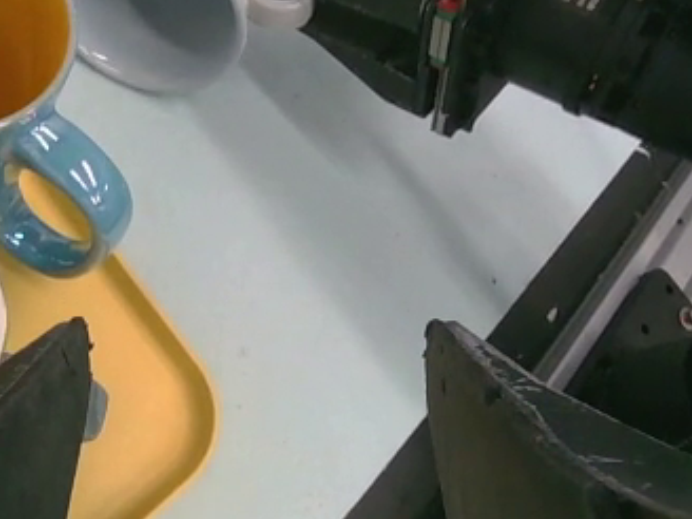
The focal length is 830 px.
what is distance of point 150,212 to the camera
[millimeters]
365 mm, roughly.
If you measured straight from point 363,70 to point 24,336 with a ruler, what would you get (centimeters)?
approx 18.2 cm
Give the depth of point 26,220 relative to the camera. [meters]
Estimated at 0.302 m.
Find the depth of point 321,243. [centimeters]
It's about 41.0 cm away.
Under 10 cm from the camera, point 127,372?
No
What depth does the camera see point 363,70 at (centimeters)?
Looks like 36.3 cm.
